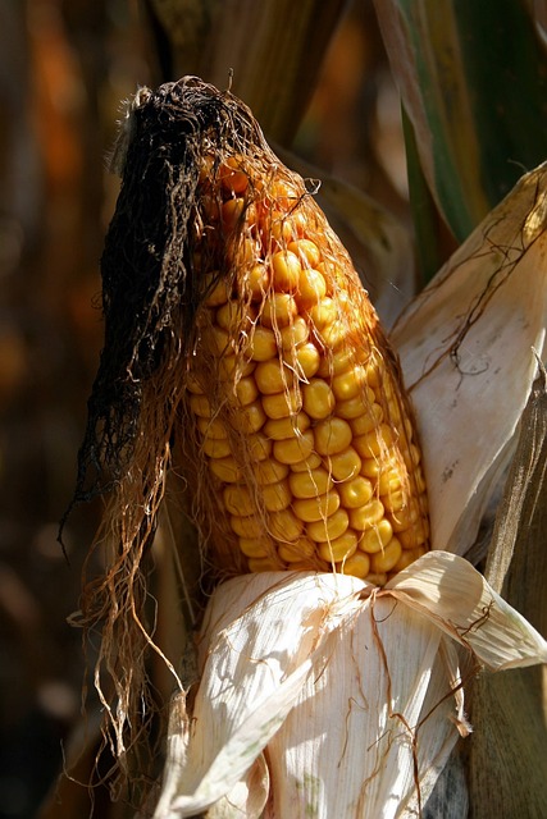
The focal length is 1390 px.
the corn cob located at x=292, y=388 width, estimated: 0.05 m.
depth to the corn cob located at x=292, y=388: 0.29 m.
